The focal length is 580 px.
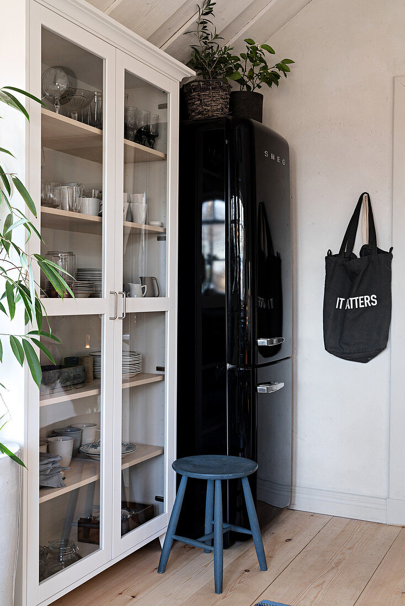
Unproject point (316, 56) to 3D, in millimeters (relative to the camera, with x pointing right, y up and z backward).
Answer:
(609, 1313, -3092)

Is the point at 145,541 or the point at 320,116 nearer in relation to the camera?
the point at 145,541

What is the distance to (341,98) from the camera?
304 centimetres

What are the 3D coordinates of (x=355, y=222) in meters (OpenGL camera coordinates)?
(0.79, 0.41, -2.98)

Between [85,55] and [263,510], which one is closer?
[85,55]

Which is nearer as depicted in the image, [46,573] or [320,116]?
[46,573]

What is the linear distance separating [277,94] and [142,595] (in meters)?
2.54

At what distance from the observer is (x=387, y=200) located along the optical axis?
2941mm

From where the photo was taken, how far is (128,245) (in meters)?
2.28

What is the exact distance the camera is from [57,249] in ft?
6.40

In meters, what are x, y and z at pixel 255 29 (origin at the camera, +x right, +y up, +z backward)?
(0.29, 1.47, -3.13)

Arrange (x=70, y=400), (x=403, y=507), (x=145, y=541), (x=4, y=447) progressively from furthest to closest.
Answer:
1. (x=403, y=507)
2. (x=145, y=541)
3. (x=70, y=400)
4. (x=4, y=447)

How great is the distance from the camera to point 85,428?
6.84 ft

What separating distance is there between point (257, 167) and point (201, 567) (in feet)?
5.69

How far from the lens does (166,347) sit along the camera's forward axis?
8.21 ft

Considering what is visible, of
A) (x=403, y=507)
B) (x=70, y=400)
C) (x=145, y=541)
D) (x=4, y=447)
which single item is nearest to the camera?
(x=4, y=447)

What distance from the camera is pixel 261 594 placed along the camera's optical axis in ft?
7.16

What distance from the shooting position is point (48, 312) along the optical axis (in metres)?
1.87

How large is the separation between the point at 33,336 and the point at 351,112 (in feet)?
6.85

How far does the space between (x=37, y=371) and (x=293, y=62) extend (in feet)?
7.02

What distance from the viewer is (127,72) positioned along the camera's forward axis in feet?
7.32

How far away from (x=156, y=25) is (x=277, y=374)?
175 centimetres

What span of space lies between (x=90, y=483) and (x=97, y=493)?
0.05 metres
